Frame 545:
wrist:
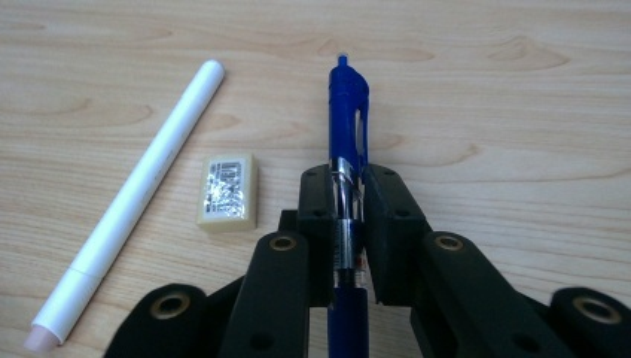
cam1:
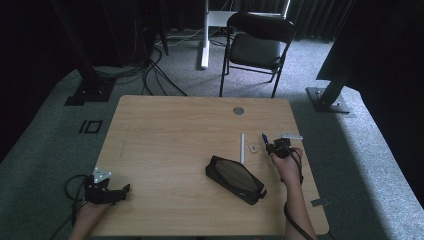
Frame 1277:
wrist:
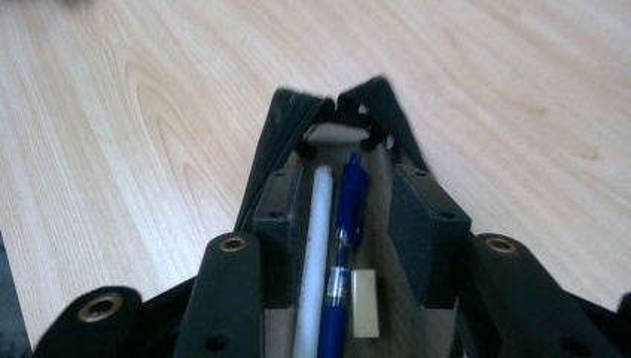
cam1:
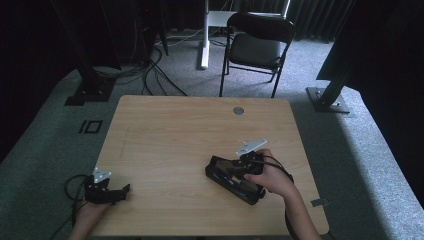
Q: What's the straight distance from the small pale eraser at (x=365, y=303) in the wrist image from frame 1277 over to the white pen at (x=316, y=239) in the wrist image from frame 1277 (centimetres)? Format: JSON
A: {"value_cm": 4.2}
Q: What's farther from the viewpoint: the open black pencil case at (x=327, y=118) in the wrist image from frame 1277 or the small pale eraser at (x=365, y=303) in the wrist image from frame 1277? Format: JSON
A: {"value": "open black pencil case"}
